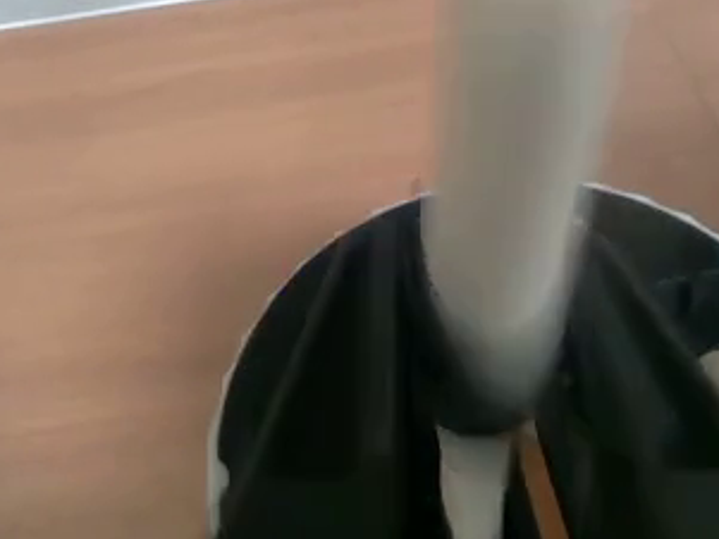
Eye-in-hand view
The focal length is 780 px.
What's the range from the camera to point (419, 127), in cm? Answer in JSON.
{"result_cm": 53.6}
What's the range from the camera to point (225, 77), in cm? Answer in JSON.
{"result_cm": 59.2}
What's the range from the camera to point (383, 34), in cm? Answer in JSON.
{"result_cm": 60.7}
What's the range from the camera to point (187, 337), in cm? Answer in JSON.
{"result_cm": 44.6}
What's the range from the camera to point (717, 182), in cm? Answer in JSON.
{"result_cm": 47.7}
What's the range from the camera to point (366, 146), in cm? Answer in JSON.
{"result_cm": 53.0}
